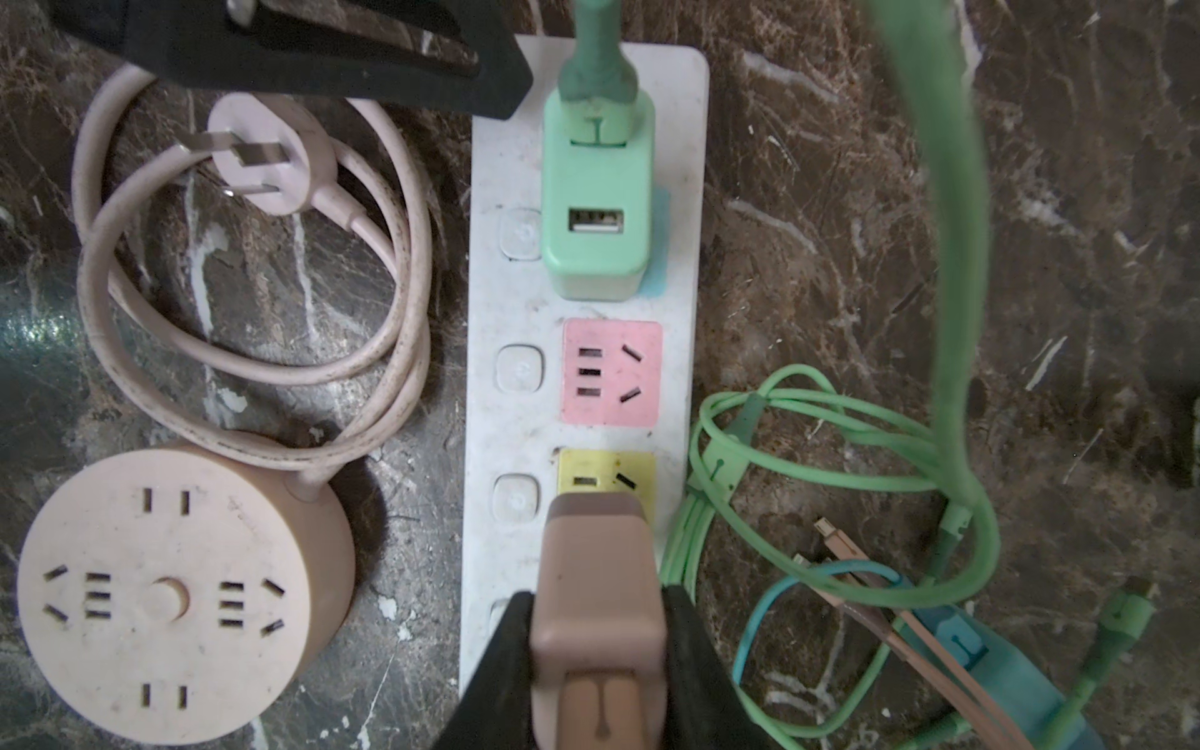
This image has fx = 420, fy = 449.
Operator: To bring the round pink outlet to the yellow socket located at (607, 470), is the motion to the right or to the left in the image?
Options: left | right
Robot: right
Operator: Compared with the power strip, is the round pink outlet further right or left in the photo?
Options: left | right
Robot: left
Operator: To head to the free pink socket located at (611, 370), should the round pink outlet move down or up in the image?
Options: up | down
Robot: up
